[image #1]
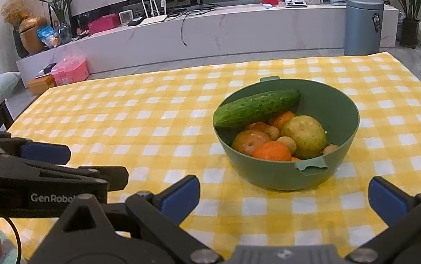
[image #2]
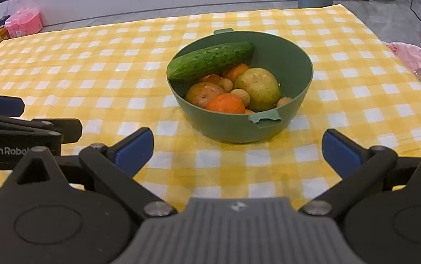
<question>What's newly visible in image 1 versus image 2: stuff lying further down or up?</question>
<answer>up</answer>
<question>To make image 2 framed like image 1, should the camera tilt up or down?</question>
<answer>up</answer>
